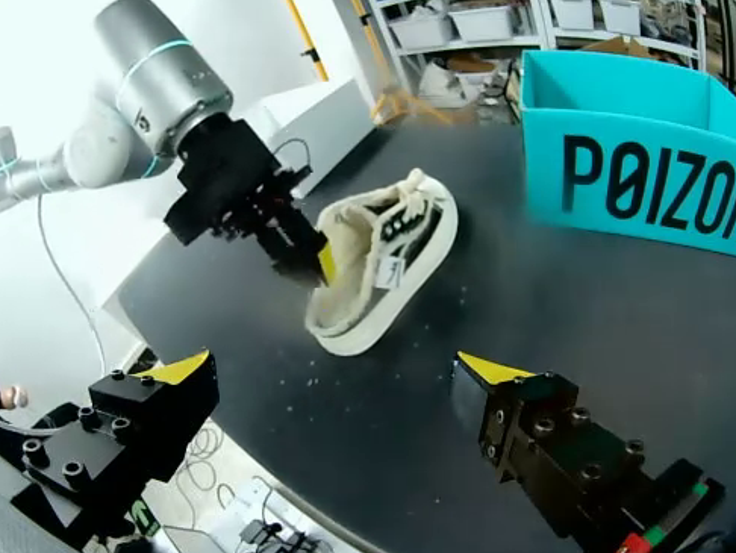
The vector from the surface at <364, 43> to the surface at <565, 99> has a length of 209.7cm.
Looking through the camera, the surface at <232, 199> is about 23.4cm away.
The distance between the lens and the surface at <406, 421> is 27.0cm.
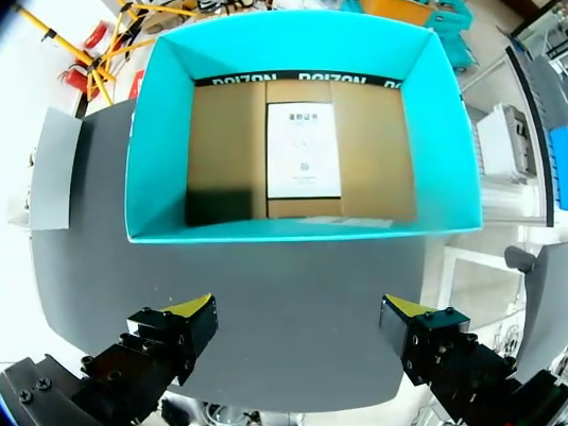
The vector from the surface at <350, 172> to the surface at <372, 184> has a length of 4.0cm.
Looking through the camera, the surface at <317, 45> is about 26.3cm away.
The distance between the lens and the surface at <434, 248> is 52.7cm.
